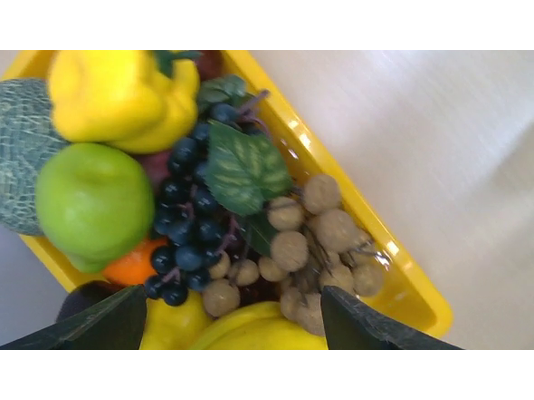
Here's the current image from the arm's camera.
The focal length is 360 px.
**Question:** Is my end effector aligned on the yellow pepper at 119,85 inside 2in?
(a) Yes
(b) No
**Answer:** (b) No

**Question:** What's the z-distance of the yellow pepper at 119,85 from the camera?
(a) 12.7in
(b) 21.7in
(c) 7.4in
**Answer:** (c) 7.4in

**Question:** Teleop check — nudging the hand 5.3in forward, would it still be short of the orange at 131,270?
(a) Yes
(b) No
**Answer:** (b) No

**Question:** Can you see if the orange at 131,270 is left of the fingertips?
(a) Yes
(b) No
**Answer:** (a) Yes

